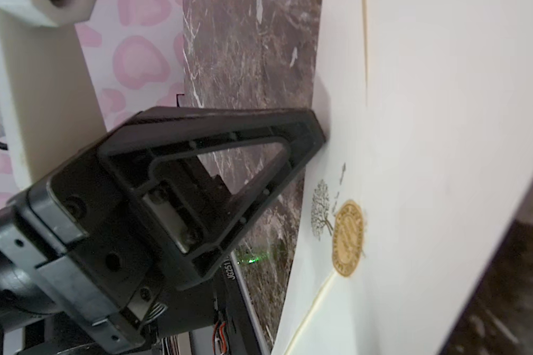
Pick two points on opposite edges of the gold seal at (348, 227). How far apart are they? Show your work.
Actual span ≈ 2.9 cm
Endpoints: (345, 276), (350, 200)
Span in the image = √((350 - 345)² + (276 - 200)²) = 76 px
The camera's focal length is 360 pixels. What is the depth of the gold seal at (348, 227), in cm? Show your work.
Distance = focal length × actual span / span in the image = 360 × 2.9 / 76 = 13.7 cm
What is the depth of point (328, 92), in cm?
14.1
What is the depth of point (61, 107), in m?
0.14
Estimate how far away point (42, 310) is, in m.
0.17
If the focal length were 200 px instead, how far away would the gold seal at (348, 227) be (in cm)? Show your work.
Distance = focal length × actual span / span in the image = 200 × 2.9 / 76 = 7.6 cm
